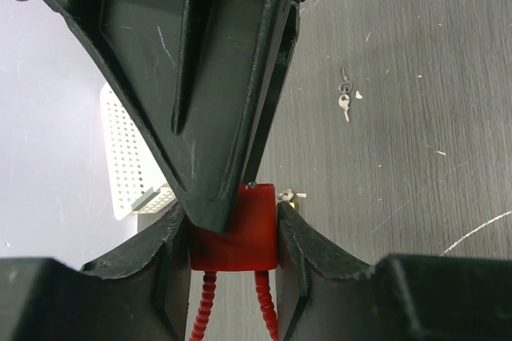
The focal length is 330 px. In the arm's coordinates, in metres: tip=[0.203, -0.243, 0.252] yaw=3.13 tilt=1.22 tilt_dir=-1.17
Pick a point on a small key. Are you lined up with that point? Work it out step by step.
Small key: at (345, 103)
Where the gripper would land if it went straight down: (417, 215)
Error right in the image: about -0.063 m
Error up in the image: about 0.128 m
Image right, in the arm's axes = (cos(yaw), sin(yaw)) = (cos(3.13), sin(3.13)) = (-1.000, 0.012)
Image up, in the arm's axes = (-sin(yaw), cos(yaw)) = (-0.012, -1.000)
Move = error right * image right + error up * image up = -0.063 * (-1.000, 0.012) + 0.128 * (-0.012, -1.000) = (0.061, -0.129) m
New position = tip + move = (0.203, -0.243) + (0.061, -0.129) = (0.264, -0.372) m
Distance to move = sqrt(0.061^2 + (-0.129)^2) = 0.143 m
Lined up (within 0.02 m)? 0.143 >= 0.02, so no
